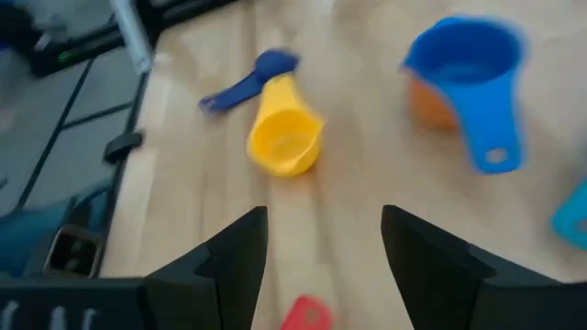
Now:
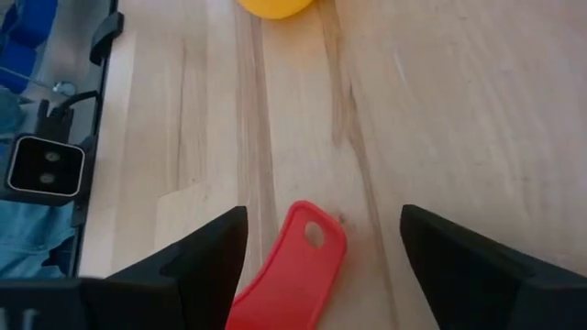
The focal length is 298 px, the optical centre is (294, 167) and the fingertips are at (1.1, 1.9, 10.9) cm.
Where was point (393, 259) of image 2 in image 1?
out of view
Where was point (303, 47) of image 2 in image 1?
[297, 199]
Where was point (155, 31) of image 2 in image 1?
[176, 158]
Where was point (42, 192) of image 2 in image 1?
[67, 272]
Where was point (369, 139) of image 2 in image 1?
[339, 263]
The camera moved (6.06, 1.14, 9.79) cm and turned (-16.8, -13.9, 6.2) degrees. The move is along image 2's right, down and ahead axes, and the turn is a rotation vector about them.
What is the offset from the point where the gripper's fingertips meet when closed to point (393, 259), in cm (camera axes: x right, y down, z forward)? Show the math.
Same point in image 1: out of view, so can't triangulate
Depth by eye: about 10.5 cm
Right of the camera = (x - centre x) * depth / focal length = (393 - 294) * 10.5 / 298 = 3.5 cm
Down from the camera = (y - centre y) * depth / focal length = (259 - 167) * 10.5 / 298 = 3.2 cm
Offset = (right, down, depth) - fingertips = (3.5, 3.2, 10.5) - (1.1, 1.9, 10.9) = (2.4, 1.3, -0.4) cm
Between the fingers? maybe
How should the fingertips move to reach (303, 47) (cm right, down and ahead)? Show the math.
Same point in image 1: (297, 199)
Lens distortion: small
Corrected for the turn = (297, 199) rotated by (16.8, 13.9, -6.2) degrees = (371, 106)
Shift in x = 371 - 303 = 68 px
Pixels from centre = 371 - 294 = 77 px
Depth = (focal length * move right - pixels from centre * move ahead) / shift = (298 * 6.06 - 77 * 9.79) / 68 = (1805.88 - 753.83) / 68 = 1052.05 / 68 = 15.5 cm
Right of the camera = (x - centre x) * depth / focal length = (303 - 294) * 15.5 / 298 = 0.5 cm
Down from the camera = (y - centre y) * depth / focal length = (47 - 167) * 15.5 / 298 = -6.2 cm
Offset = (right, down, depth) - fingertips = (0.5, -6.2, 15.5) - (1.1, 1.9, 10.9) = (-0.6, -8.1, 4.6) cm
Between the fingers? no
